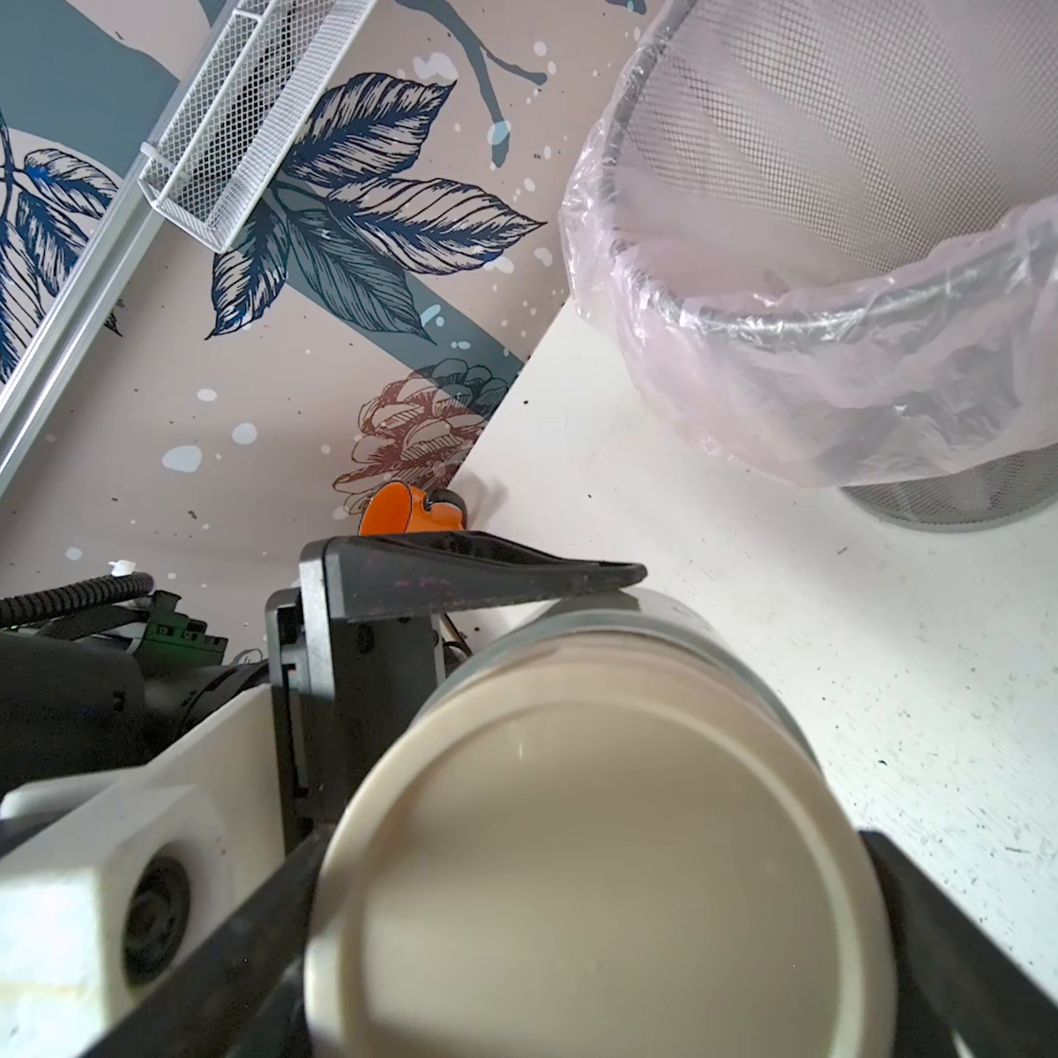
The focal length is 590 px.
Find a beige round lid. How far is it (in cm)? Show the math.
Location: (599, 879)
Endpoints: (331, 845), (860, 845)
Span in the image = 860 - 331 = 529 px
Actual span ≈ 6.9 cm
Distance = focal length * actual span / span in the image = 590 * 6.9 / 529 = 7.7 cm
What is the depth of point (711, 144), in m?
0.320
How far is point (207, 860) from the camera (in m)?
0.111
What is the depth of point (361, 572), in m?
0.154
